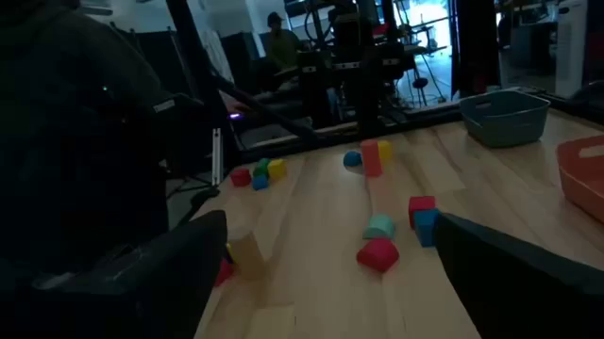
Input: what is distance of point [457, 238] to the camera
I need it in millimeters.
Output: 93 millimeters
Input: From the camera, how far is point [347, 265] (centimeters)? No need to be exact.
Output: 35 centimeters
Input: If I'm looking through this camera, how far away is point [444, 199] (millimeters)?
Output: 425 millimeters
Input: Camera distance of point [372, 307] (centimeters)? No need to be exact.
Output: 29 centimeters
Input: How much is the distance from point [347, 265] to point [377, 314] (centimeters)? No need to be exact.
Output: 8 centimeters
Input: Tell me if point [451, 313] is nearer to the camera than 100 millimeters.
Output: No
